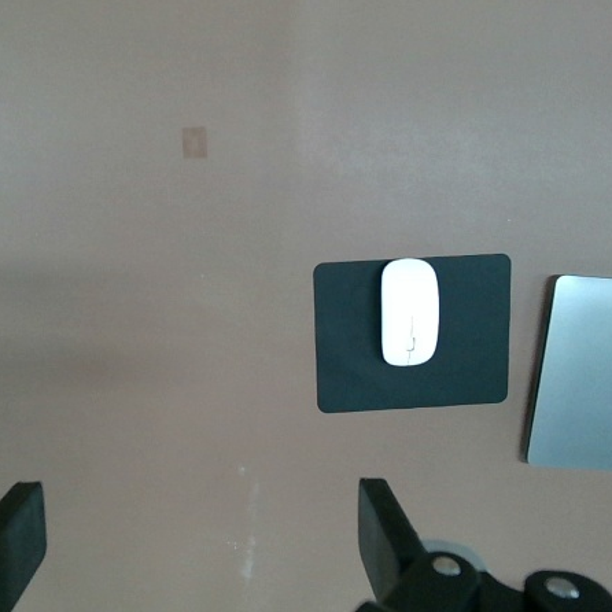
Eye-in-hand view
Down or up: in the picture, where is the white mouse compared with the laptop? up
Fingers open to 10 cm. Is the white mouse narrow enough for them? yes
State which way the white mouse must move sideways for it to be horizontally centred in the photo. left
